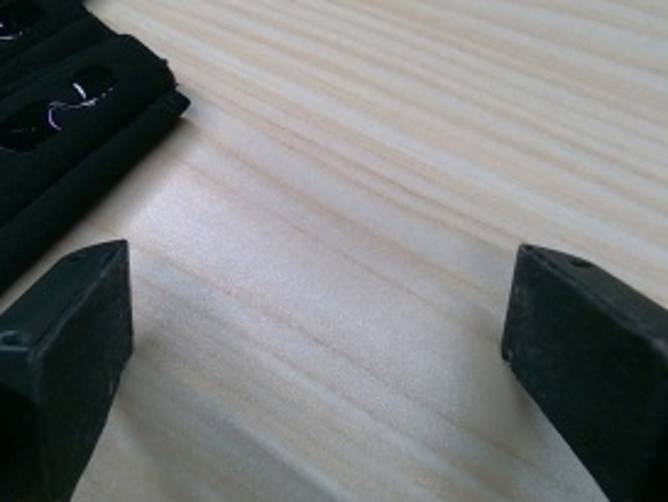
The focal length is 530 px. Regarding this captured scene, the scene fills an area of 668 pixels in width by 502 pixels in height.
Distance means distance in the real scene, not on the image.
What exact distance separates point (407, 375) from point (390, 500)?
0.02 m

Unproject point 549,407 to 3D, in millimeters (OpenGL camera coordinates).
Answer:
(33, -24, -87)

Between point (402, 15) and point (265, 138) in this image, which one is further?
point (402, 15)

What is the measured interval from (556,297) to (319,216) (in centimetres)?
5.4

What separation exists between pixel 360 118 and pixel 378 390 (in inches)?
2.67

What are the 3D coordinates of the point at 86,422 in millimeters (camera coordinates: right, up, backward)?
(-34, -24, -70)

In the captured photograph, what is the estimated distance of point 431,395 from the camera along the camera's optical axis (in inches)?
4.15

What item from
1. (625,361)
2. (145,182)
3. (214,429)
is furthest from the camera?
(145,182)

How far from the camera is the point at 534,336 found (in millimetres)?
89

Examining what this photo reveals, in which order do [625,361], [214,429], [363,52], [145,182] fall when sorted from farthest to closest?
[363,52]
[145,182]
[214,429]
[625,361]

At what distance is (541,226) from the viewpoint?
4.94 inches

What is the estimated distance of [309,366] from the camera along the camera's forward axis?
4.14 inches

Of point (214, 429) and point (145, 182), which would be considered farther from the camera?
point (145, 182)

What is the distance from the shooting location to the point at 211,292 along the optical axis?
0.11 metres

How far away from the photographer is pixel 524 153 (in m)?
0.14

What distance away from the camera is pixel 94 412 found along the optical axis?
0.07 metres

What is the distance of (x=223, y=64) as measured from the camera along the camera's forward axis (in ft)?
0.46

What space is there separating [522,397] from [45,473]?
3.33 inches

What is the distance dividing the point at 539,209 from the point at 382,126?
0.04m

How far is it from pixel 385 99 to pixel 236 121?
39mm

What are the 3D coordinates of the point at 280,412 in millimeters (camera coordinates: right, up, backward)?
(-10, -30, -101)

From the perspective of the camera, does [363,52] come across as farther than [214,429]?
Yes

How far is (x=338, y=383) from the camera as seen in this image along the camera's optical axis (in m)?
0.10
